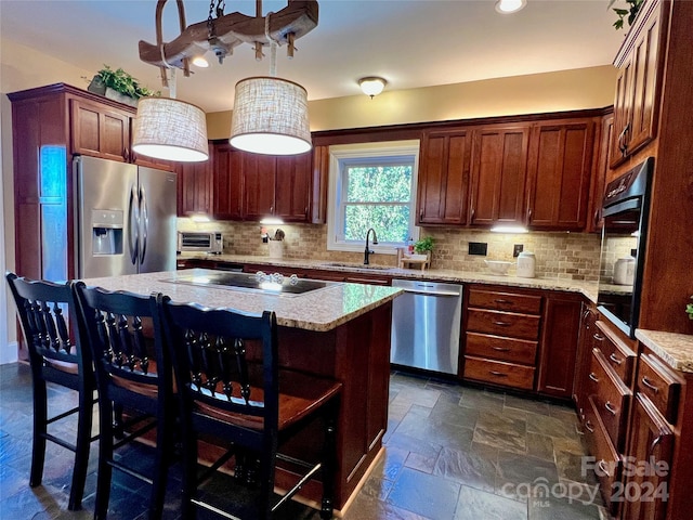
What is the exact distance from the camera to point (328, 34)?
285 cm

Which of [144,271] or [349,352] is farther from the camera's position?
[144,271]

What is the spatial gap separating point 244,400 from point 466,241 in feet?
9.97

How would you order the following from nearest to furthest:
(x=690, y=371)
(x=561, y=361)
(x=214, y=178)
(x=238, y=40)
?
1. (x=690, y=371)
2. (x=238, y=40)
3. (x=561, y=361)
4. (x=214, y=178)

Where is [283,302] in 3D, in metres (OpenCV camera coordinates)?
(-0.30, 0.20, 1.70)

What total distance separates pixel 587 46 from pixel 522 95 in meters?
0.64

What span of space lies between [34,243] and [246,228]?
7.33 feet

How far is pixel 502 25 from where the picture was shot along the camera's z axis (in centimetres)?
265

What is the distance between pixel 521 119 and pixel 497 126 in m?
0.20

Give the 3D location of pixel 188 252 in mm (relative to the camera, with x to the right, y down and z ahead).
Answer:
(-2040, -91, 4648)

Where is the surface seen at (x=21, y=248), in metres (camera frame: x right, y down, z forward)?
(-2.95, -0.10, 3.25)

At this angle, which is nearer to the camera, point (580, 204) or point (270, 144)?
point (270, 144)

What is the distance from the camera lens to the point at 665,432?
115cm

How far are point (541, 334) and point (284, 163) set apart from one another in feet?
10.4

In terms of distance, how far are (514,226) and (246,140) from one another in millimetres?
2499

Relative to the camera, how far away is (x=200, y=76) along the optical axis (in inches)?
147

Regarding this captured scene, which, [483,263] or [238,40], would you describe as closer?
[238,40]

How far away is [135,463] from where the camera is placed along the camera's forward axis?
1.96 meters

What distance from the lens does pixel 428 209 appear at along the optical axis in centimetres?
356

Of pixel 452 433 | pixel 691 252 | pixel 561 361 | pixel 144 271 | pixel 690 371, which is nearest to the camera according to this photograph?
pixel 690 371

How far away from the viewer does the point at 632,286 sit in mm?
1552

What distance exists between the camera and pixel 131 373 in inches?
56.0

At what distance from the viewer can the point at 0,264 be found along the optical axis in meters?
3.20
